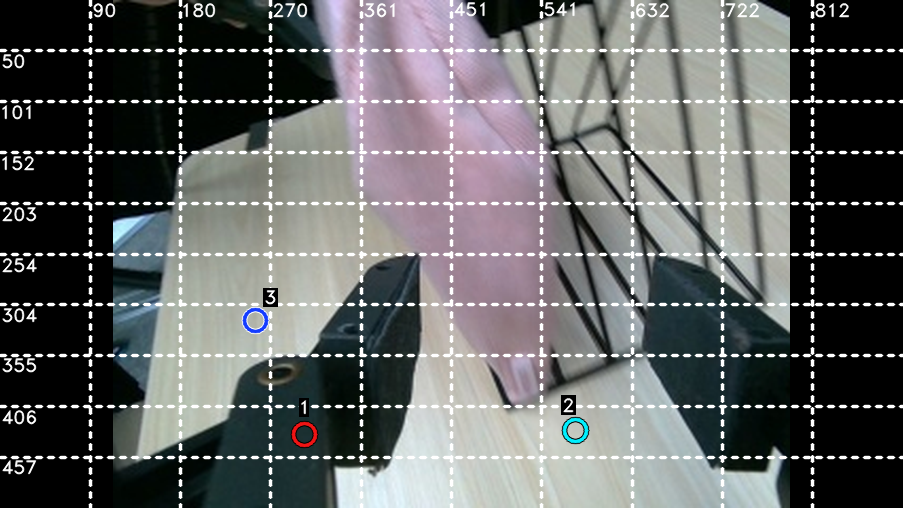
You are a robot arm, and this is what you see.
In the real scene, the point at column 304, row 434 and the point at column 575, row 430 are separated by 21 centimeters, point to point.
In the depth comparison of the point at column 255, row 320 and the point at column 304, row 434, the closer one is the point at column 304, row 434.
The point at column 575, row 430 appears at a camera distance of 24 centimeters.
